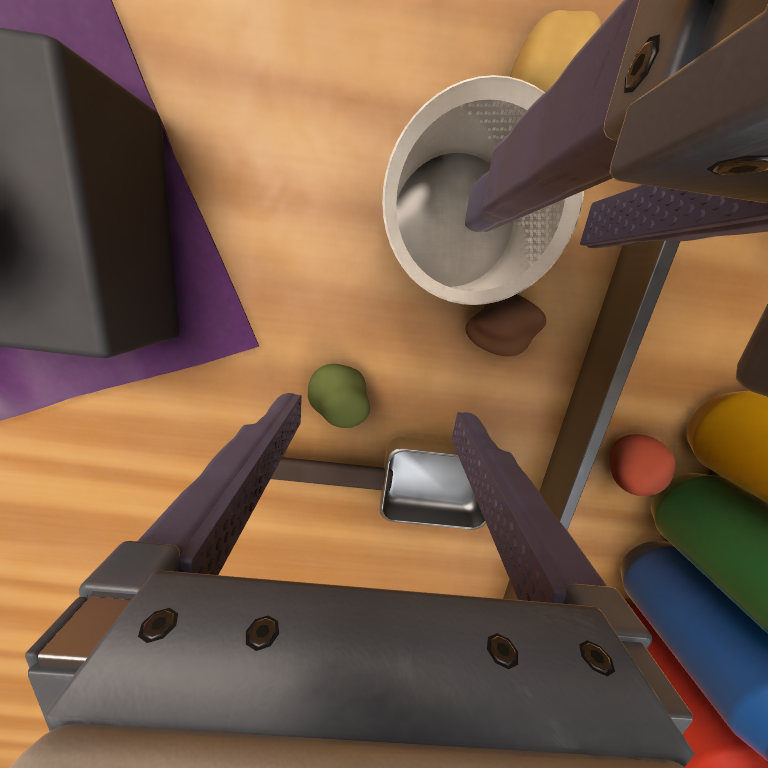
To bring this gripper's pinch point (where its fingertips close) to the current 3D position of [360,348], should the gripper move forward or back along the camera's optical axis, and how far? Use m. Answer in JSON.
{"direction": "forward", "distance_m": 0.023}

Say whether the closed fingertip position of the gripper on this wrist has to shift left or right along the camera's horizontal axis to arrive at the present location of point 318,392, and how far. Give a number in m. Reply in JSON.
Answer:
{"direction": "left", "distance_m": 0.033}

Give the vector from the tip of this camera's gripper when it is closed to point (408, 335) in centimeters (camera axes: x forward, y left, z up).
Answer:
(2.1, -1.7, 4.7)

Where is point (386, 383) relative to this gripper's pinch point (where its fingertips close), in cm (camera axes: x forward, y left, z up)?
(3.0, -0.4, 1.8)

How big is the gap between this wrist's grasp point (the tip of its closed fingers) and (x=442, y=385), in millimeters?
53

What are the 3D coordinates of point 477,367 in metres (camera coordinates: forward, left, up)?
(0.194, -0.058, 0.010)

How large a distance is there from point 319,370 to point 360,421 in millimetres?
37

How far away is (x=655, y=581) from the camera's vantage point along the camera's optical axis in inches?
8.39

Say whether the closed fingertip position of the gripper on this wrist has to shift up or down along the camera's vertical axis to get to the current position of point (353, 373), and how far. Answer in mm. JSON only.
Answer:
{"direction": "up", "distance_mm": 24}

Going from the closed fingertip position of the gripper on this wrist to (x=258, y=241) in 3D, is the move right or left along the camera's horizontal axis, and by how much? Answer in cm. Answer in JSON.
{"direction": "left", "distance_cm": 6.5}

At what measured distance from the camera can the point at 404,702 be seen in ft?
0.14

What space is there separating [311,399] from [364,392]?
0.03 meters

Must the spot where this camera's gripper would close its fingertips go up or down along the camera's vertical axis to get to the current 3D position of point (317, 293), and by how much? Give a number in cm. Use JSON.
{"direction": "up", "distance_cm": 6.9}

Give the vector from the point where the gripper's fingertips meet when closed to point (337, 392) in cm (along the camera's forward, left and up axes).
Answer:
(0.3, 2.2, 1.3)

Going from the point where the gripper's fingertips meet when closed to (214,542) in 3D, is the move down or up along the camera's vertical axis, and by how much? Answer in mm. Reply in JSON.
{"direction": "down", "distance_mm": 22}

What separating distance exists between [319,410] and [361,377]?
0.03 m

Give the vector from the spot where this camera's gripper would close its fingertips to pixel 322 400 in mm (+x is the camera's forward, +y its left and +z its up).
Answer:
(5, 31, 9)

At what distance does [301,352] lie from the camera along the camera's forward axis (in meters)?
0.19

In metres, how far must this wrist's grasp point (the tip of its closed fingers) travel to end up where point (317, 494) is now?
0.10

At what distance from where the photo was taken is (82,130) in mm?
114
